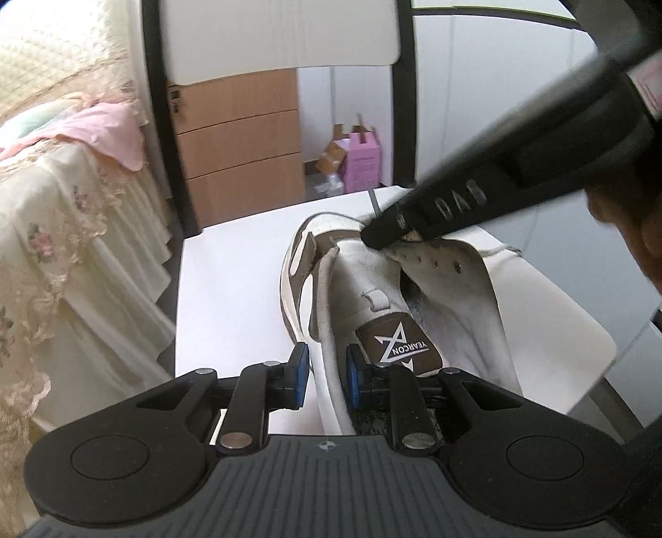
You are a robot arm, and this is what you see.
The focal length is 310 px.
> Could you check which is nearer to the camera, the spot at <125, 321> or the spot at <225, 328>?
the spot at <225, 328>
> What is the distance between the camera and the spot at <492, 40> in m? Round it.
0.47 m
> How far does the spot at <283, 91> lie from the point of view of this shot in m? Round it.
0.78 m
> Camera distance of the spot at <181, 369> in m? Round it.
0.21 m
> What's the range from the camera to the spot at <308, 66> in m? Round it.
0.31 m
> In this image, is the spot at <277, 55> over 0.46 m away from the camera? Return a boolean.
false
